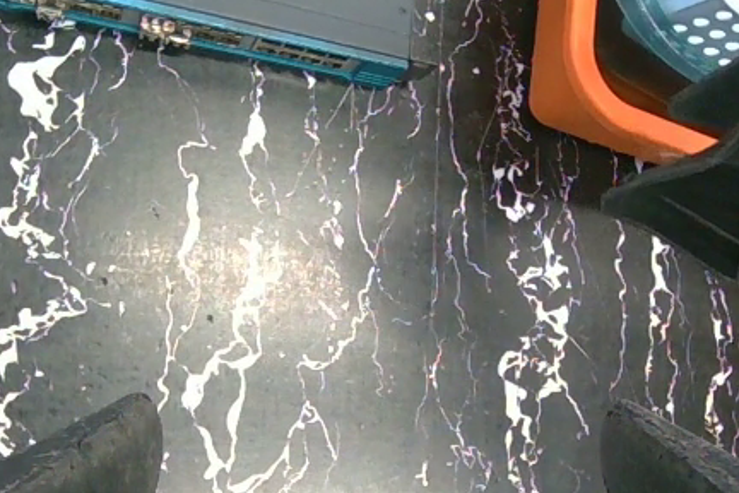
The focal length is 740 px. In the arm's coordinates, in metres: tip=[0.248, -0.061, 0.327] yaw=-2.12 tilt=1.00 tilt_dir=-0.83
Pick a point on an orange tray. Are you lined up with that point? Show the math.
Orange tray: at (577, 105)
Going straight down, the gripper lands at: (175, 381)
Offset right in the image ≈ 0.220 m
Offset up in the image ≈ 0.167 m
Image right, in the arm's axes = (cos(yaw), sin(yaw)) = (cos(-2.12), sin(-2.12)) = (-0.522, -0.853)
Image up, in the arm's axes = (-sin(yaw), cos(yaw)) = (0.853, -0.522)
Move = offset right × image right + offset up × image up = 0.220 × (-0.522, -0.853) + 0.167 × (0.853, -0.522) = (0.028, -0.275) m
Goal = tip + move = (0.248, -0.061) + (0.028, -0.275) = (0.276, -0.336) m
Length of the move = √(0.028² + (-0.275)²) = 0.276 m
Lined up (within 0.02 m)? 0.276 ≥ 0.02, so no
